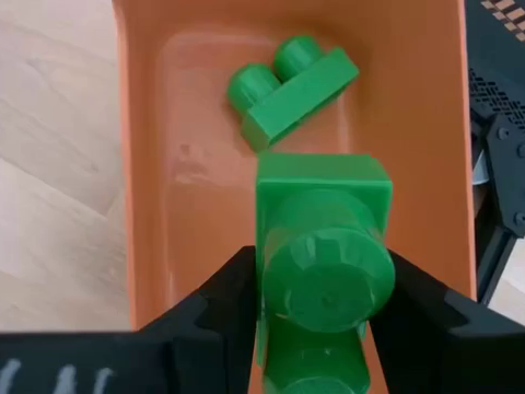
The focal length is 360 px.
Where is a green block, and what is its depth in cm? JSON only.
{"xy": [275, 104], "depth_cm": 16.9}
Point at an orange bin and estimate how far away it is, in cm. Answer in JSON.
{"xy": [396, 119], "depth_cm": 16.6}
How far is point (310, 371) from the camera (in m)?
0.077
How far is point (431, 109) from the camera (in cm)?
14.8
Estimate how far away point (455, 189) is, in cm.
14.1
